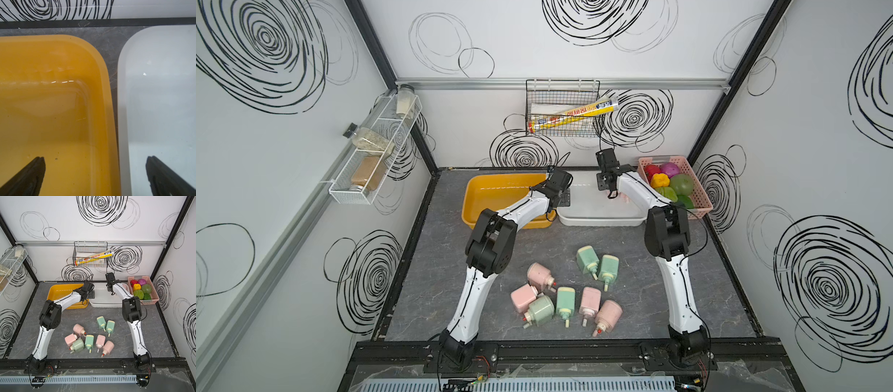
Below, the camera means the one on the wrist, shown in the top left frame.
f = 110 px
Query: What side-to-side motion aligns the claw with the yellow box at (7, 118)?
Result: Left: 13.2 cm
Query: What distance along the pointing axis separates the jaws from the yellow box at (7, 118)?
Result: 7.3 cm
